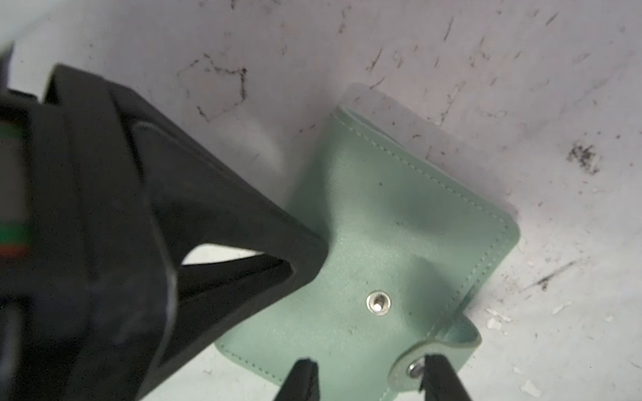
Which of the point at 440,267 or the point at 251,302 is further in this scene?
the point at 440,267

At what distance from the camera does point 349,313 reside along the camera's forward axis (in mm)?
153

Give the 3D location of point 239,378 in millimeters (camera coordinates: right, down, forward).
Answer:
(-35, 75, 183)

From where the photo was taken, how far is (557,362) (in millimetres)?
151

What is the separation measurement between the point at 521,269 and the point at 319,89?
102 mm

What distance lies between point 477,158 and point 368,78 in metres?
0.048

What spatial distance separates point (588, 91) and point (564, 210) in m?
0.041

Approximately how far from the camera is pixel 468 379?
0.162m

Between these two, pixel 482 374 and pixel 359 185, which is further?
pixel 482 374

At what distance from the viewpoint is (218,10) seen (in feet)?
0.422

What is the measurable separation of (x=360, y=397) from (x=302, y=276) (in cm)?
6.9

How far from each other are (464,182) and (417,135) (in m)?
0.025

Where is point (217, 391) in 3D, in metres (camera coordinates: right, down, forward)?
(-0.046, 0.082, 0.187)

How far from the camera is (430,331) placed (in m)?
0.148

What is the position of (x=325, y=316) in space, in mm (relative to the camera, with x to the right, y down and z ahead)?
(3, 43, 155)

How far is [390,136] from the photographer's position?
0.130 meters

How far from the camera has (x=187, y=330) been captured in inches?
4.07

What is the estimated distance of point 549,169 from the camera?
0.126 m

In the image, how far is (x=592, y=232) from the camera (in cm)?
13.0

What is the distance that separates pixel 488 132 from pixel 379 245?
5.6 centimetres

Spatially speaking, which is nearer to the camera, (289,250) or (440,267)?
(289,250)
